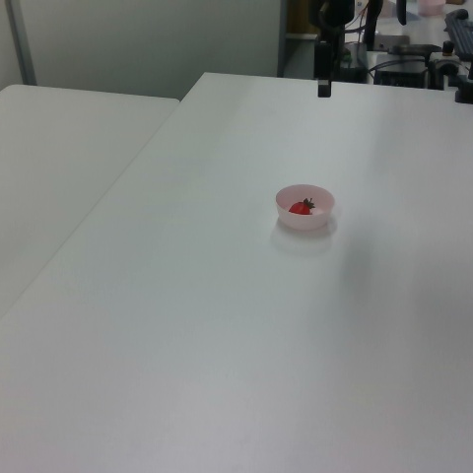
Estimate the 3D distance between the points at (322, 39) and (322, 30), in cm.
1.7
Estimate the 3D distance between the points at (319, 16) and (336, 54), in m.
0.069
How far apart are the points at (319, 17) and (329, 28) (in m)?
0.023
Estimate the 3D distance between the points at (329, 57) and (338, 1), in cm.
8.4
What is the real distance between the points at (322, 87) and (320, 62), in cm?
5.2
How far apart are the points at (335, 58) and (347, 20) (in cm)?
6.1
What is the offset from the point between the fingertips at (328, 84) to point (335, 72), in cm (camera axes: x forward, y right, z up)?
2.7, 2.0, 2.8
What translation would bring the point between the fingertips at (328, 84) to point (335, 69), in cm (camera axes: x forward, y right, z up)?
2.4, 1.9, 3.3
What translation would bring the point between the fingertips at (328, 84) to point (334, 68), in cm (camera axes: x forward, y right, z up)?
2.3, 1.7, 3.4
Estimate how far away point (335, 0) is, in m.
0.937
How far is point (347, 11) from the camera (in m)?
0.952
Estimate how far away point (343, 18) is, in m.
0.956
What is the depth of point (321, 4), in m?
0.947
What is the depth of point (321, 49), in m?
0.959
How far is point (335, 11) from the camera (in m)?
0.947
